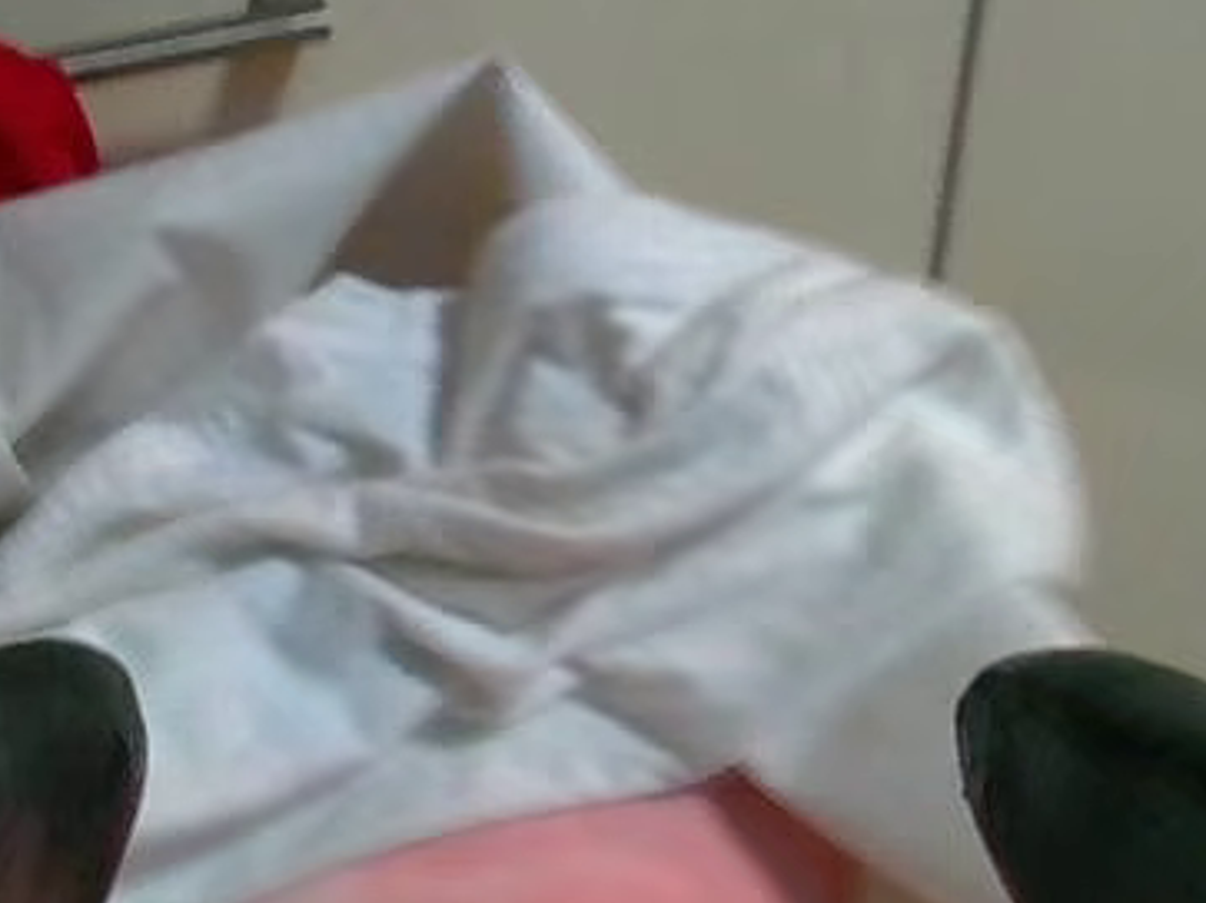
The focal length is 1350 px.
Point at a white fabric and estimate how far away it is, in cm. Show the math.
Location: (476, 486)
Edge pixels: (163, 162), (237, 902)
Size in pixels = sqrt((237 - 163)^2 + (902 - 162)^2) = 744 px
True size ≈ 13.3 cm
Depth = focal length * true size / size in pixels = 1350 * 13.3 / 744 = 24.1 cm
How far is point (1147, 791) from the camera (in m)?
0.077
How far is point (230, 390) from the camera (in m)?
0.241
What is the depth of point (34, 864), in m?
0.081
